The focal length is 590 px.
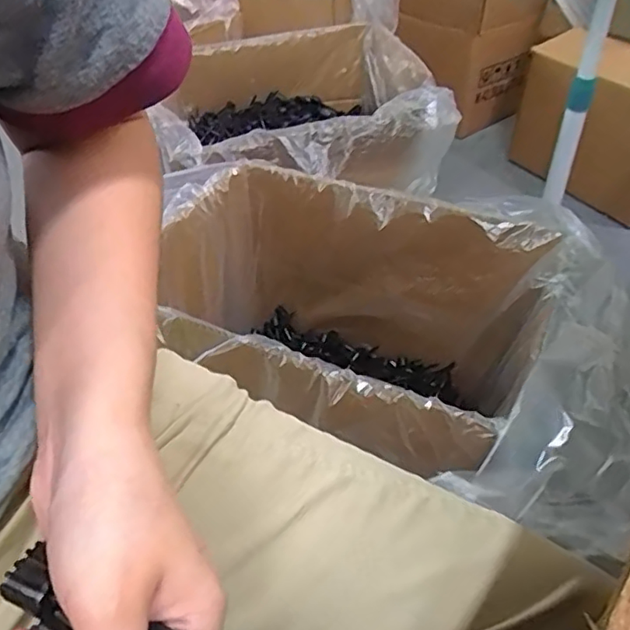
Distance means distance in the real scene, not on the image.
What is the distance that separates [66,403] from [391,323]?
2.109 feet

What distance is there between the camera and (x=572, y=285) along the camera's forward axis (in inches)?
22.93

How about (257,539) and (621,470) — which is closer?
(257,539)

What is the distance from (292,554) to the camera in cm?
28.7

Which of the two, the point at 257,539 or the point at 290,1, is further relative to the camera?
the point at 290,1

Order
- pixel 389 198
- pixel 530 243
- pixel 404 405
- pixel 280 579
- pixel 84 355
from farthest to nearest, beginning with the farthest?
1. pixel 389 198
2. pixel 530 243
3. pixel 404 405
4. pixel 280 579
5. pixel 84 355

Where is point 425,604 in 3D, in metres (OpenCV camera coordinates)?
(0.053, 0.139, 0.281)

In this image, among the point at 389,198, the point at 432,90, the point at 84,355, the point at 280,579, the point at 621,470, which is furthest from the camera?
the point at 432,90

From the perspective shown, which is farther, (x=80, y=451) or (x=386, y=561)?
(x=386, y=561)

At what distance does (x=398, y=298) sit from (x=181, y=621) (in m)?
0.635

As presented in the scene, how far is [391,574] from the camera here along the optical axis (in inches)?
11.18

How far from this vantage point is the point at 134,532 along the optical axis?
19.4 centimetres

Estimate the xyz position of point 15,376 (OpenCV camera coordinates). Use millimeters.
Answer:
(-139, 28, 273)

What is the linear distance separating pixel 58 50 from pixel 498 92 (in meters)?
1.616

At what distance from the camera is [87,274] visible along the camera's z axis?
26.2cm

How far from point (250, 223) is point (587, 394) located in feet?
1.805

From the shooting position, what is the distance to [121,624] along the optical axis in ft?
0.596

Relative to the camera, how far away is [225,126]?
44.93 inches

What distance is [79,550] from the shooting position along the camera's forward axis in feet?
0.617

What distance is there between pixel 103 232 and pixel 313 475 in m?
0.162

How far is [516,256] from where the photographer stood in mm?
645

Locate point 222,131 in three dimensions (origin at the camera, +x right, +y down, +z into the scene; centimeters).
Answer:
(-18.0, -35.6, 113.8)

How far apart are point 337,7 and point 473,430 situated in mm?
1264
